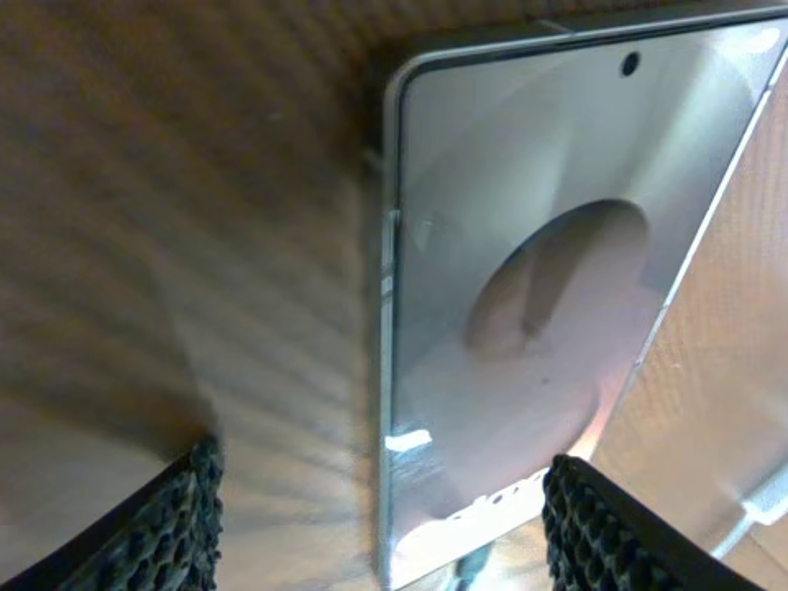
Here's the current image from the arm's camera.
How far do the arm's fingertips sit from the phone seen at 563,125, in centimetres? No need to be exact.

approximately 7 centimetres

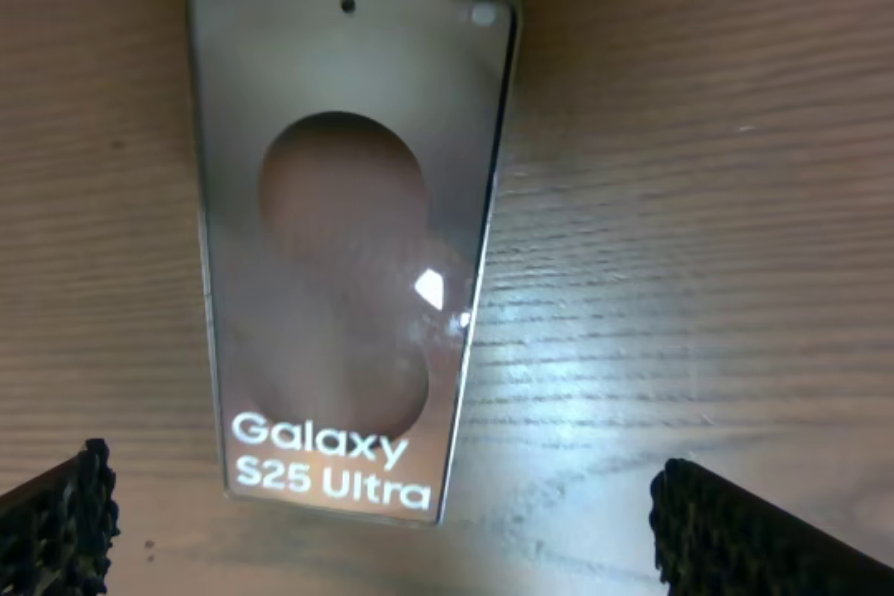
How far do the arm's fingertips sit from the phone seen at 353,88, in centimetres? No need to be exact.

approximately 9 centimetres

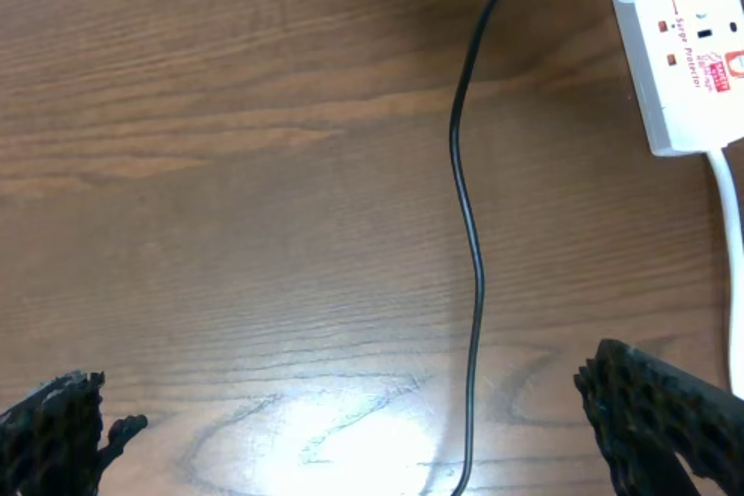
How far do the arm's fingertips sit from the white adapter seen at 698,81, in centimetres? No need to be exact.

approximately 34 centimetres

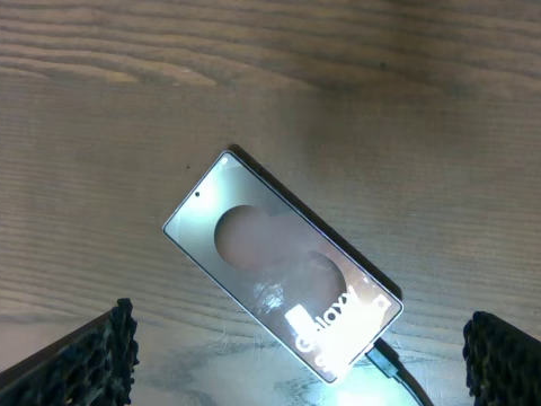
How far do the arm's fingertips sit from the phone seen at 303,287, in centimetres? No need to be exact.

approximately 16 centimetres

